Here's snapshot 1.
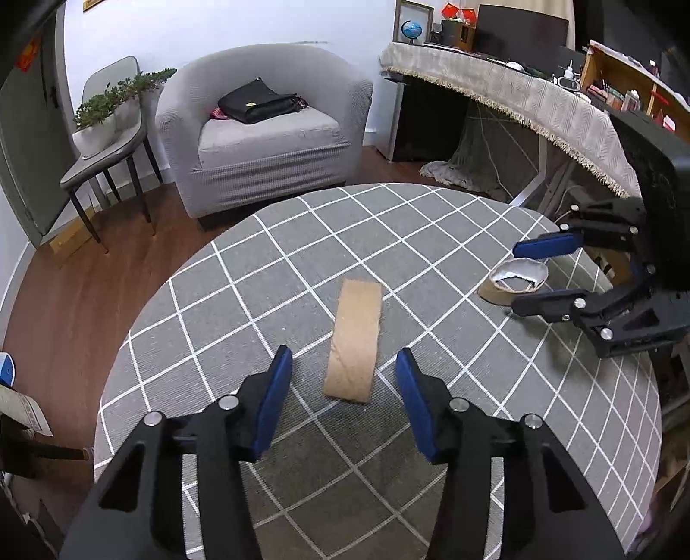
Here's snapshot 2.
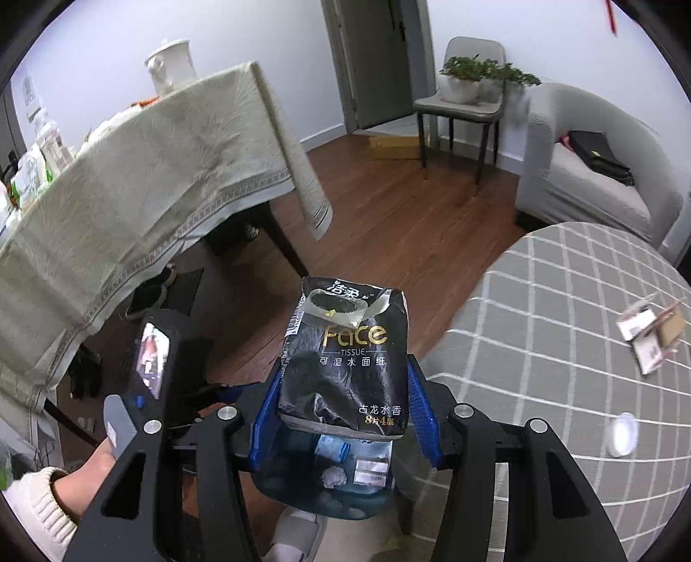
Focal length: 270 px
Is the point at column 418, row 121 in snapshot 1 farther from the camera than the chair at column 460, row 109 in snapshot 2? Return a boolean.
true
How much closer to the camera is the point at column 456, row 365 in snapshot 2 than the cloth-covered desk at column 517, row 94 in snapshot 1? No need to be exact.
15 inches
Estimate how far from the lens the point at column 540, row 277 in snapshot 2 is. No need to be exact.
roughly 7 inches
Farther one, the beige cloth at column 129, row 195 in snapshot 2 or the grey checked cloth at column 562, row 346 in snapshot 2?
the beige cloth
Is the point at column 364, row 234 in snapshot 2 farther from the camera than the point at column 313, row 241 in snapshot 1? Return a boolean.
true
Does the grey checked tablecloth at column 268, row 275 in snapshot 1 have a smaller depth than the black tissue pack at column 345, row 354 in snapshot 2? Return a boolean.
false
